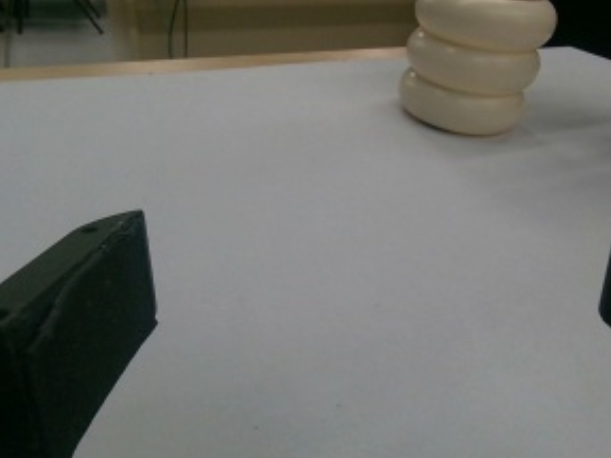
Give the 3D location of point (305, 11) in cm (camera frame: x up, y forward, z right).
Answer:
(74.1, 155.9, 0.1)

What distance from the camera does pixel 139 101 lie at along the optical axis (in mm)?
360

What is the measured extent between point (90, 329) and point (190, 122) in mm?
285

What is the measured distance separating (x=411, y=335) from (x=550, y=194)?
6.68 inches

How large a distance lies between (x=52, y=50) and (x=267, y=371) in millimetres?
2933

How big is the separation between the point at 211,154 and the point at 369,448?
8.21 inches

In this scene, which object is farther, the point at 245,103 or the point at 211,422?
the point at 245,103

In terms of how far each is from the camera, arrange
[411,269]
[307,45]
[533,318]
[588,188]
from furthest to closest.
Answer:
[307,45]
[588,188]
[411,269]
[533,318]

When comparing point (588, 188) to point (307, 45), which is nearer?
point (588, 188)

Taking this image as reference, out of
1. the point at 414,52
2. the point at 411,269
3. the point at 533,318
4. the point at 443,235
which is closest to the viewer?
the point at 533,318

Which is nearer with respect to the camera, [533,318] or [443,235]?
[533,318]

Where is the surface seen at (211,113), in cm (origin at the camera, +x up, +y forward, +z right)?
(8.7, 35.2, -7.1)

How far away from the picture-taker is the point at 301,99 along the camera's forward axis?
392 millimetres

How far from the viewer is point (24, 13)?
3.097 meters

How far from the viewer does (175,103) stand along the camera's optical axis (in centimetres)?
36.3

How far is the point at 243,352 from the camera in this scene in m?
0.179

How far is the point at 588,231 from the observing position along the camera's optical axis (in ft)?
0.867

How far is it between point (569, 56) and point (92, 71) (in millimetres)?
576

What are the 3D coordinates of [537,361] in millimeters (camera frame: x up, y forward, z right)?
(-54, 184, 95)

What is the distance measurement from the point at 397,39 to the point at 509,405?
1.747 m

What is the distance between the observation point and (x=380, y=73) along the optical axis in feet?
1.538

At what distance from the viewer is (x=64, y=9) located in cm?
324.2

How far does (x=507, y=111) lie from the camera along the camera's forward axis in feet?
1.128
